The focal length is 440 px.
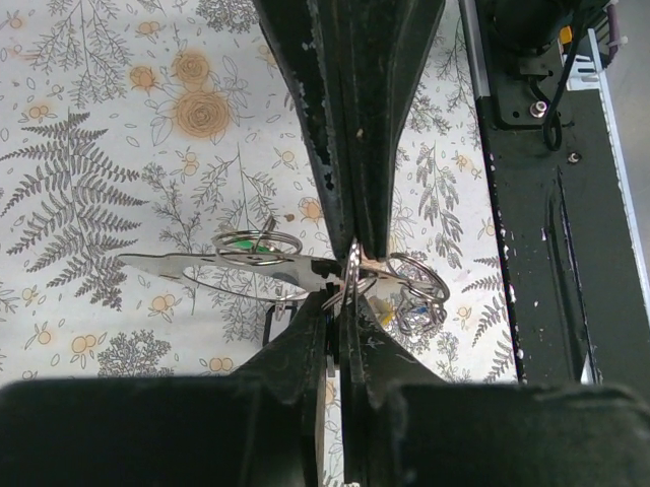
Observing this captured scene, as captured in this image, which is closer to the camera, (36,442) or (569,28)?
(36,442)

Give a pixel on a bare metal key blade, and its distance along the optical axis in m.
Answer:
[180, 266], 0.332 m

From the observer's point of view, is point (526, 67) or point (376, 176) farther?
point (526, 67)

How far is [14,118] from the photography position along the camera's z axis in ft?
1.125

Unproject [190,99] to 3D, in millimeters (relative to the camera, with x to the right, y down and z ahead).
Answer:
(-108, -116, 359)

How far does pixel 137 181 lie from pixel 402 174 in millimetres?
210

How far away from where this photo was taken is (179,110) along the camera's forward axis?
14.03 inches

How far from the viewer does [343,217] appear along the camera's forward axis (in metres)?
0.091

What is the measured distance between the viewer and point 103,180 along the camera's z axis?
0.340m

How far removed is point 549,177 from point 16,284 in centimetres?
42.9

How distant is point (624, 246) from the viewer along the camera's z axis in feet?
1.197

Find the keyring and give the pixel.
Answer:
[352,266]

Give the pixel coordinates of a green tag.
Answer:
[244,244]

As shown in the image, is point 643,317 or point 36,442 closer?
point 36,442

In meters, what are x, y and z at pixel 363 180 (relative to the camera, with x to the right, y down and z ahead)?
(0.008, -0.012, 0.085)

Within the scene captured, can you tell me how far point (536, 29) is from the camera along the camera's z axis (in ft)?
1.172

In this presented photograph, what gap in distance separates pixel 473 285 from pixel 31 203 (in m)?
0.344

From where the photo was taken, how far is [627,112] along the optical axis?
1.290 ft

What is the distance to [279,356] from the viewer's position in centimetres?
8.8

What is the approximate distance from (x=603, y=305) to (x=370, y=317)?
32.8 cm
